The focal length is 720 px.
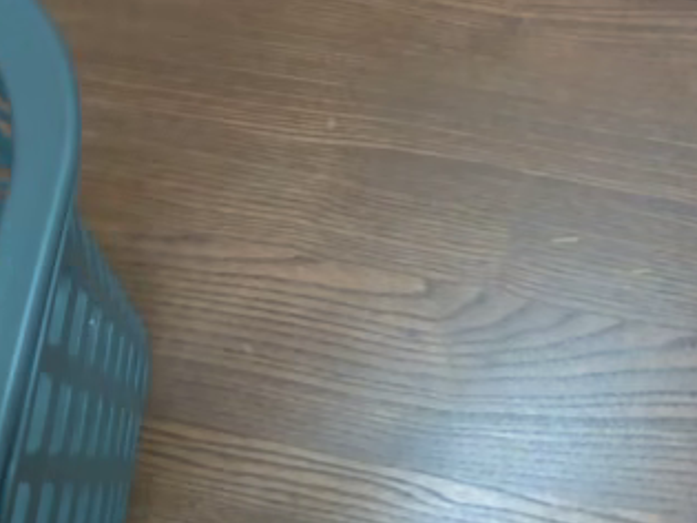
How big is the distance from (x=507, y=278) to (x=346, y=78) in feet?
0.60

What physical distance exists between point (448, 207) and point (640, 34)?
199 millimetres

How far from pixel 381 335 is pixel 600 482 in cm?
16.5

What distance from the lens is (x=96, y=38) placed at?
532 mm

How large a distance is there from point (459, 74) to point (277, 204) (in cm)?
16.1

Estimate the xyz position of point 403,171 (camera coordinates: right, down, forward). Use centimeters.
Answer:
(3.8, -6.1, 49.9)

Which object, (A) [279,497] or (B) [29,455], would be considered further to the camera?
(A) [279,497]

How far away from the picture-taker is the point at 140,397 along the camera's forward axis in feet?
1.36

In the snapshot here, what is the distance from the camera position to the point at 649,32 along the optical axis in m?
0.53

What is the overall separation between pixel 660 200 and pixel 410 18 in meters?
0.22

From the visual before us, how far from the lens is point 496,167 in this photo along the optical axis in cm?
49.9

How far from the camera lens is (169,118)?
512 millimetres

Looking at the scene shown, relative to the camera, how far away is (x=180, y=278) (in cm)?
47.6

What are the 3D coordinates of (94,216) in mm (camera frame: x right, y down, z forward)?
(-170, -30, 490)

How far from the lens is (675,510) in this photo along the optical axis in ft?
1.40

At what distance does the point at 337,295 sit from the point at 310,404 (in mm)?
73

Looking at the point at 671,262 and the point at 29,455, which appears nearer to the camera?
the point at 29,455

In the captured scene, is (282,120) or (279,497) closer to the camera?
(279,497)

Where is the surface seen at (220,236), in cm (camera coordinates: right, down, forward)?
(-8.5, -1.6, 48.5)

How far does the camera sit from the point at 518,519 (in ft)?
1.40

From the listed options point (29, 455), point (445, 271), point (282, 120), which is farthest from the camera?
point (282, 120)

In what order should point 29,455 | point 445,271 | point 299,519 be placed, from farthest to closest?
point 445,271 > point 299,519 > point 29,455

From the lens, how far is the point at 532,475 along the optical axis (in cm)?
43.5
